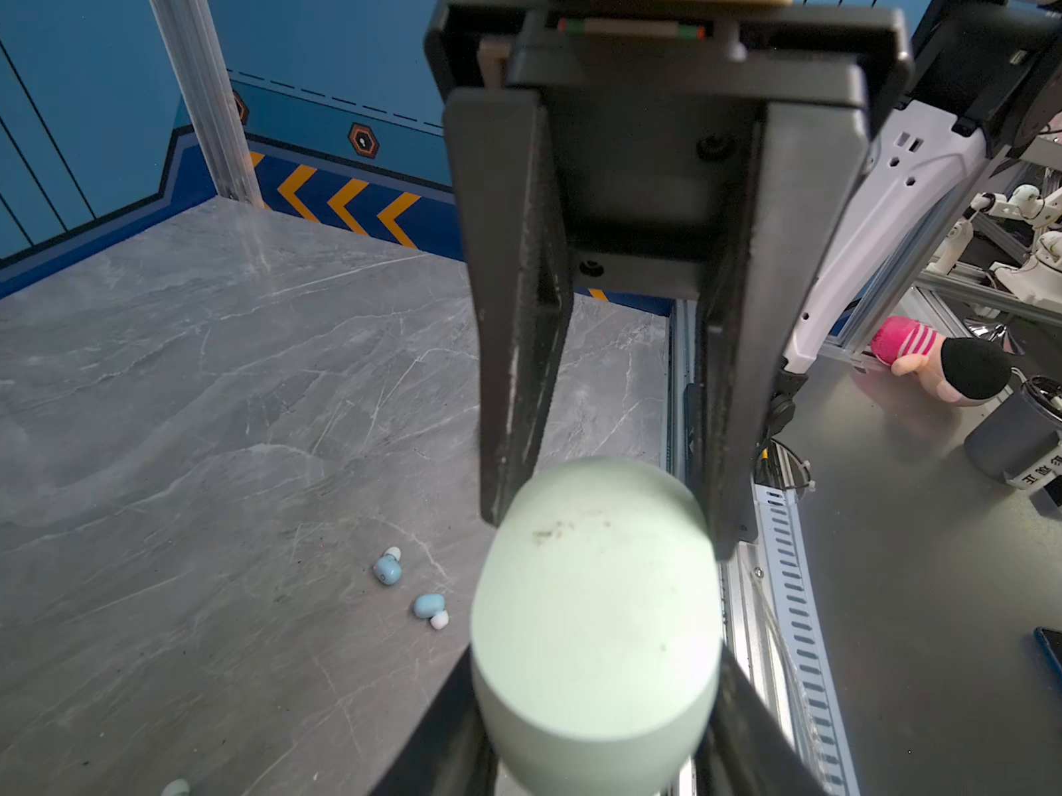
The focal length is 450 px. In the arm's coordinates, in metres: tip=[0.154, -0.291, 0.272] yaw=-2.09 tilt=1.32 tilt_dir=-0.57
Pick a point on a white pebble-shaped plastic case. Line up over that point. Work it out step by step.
White pebble-shaped plastic case: pixel (595, 615)
Where the gripper would land: (591, 647)
Error right in the image ≈ -0.006 m
Error up in the image ≈ -0.008 m (measured in the arm's xy plane; from this camera angle, the point appears above the landing spot)
Image right, in the arm's axes = (cos(yaw), sin(yaw)) = (cos(-2.09), sin(-2.09)) = (-0.496, -0.868)
Image up, in the arm's axes = (-sin(yaw), cos(yaw)) = (0.868, -0.496)
Move = error right × image right + error up × image up = -0.006 × (-0.496, -0.868) + (-0.008) × (0.868, -0.496) = (-0.004, 0.009) m
Target = tip + move = (0.154, -0.291) + (-0.004, 0.009) = (0.150, -0.282) m
Distance to move = √((-0.004)² + 0.009²) = 0.010 m
Lined up before the move (within 0.02 m)? 0.010 < 0.02, so yes
